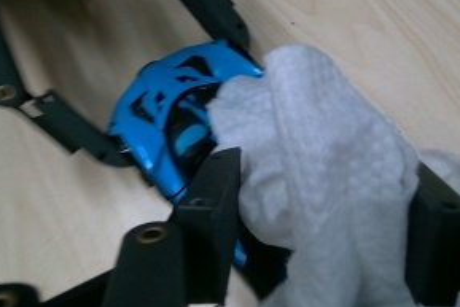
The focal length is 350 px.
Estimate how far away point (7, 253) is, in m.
0.15
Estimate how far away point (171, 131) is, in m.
0.13
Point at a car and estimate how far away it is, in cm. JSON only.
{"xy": [164, 118], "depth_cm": 13.3}
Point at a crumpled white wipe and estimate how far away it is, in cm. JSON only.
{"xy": [320, 167], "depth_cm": 8.0}
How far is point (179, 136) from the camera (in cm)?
13.2
